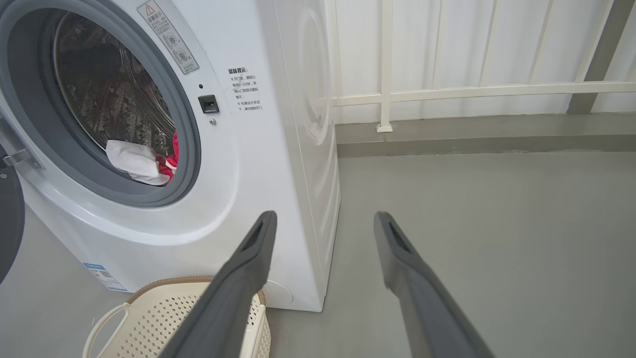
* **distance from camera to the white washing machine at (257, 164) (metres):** 0.313
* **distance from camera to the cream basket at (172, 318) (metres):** 0.488
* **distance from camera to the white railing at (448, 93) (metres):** 1.047
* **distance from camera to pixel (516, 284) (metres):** 0.496
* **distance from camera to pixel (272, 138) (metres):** 0.291
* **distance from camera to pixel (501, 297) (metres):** 0.478
